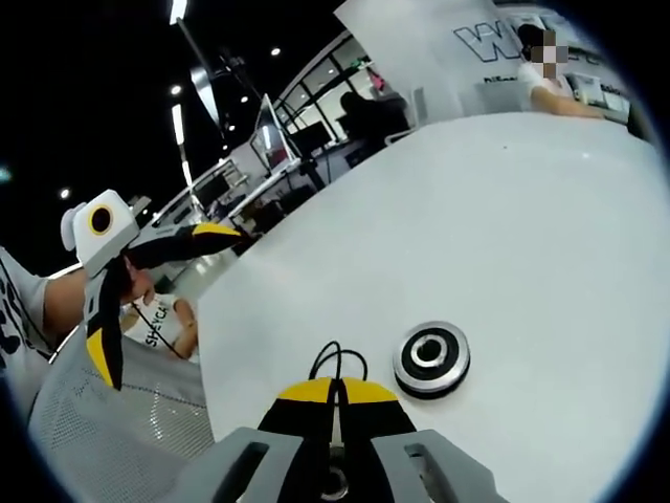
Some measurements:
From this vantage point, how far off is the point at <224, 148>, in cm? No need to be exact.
372 cm
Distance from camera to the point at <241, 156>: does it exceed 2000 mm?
yes
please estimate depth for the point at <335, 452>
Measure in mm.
85 mm
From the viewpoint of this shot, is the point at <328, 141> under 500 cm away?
yes
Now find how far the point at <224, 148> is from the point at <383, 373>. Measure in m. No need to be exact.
5.01 m
